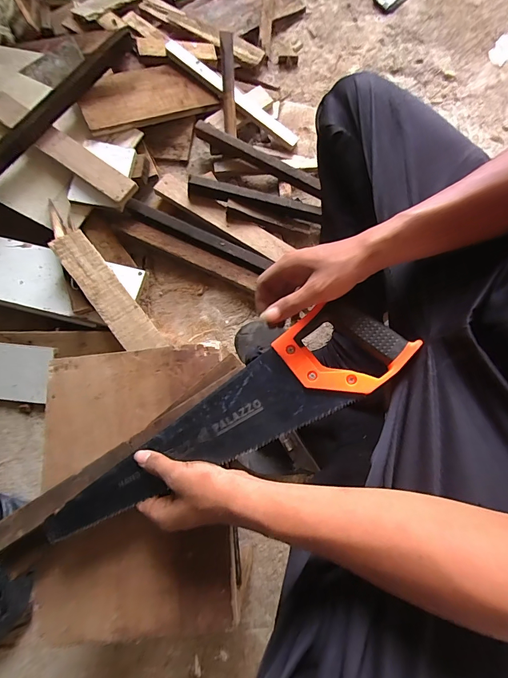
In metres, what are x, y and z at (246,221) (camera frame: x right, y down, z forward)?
(-0.013, -0.241, 0.713)

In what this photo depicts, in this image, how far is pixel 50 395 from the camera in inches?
18.33

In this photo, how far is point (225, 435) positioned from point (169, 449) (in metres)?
0.063

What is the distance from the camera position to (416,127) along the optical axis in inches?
17.62

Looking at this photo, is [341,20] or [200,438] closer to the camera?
[200,438]

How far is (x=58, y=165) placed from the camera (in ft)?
2.325

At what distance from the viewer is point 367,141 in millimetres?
460

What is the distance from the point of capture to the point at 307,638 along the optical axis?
0.303 meters

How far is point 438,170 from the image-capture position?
1.415ft

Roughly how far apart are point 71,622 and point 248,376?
1.073ft

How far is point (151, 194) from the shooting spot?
2.489ft

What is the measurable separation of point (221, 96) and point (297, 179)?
27.4 centimetres

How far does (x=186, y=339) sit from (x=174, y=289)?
0.110m

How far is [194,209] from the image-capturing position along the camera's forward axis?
2.342 feet

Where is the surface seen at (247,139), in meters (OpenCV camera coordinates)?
(-0.014, -0.459, 0.802)

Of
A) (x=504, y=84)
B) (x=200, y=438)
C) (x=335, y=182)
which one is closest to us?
(x=200, y=438)

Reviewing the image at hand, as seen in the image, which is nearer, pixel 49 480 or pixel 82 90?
pixel 49 480

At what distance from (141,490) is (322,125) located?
0.530 metres

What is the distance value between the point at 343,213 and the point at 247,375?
0.302 meters

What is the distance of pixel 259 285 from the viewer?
1.319 feet

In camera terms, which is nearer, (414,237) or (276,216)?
(414,237)

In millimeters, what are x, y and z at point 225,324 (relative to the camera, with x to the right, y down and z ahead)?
(-54, -30, 695)

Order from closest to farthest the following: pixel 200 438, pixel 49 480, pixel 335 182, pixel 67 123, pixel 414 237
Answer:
pixel 414 237
pixel 200 438
pixel 49 480
pixel 335 182
pixel 67 123
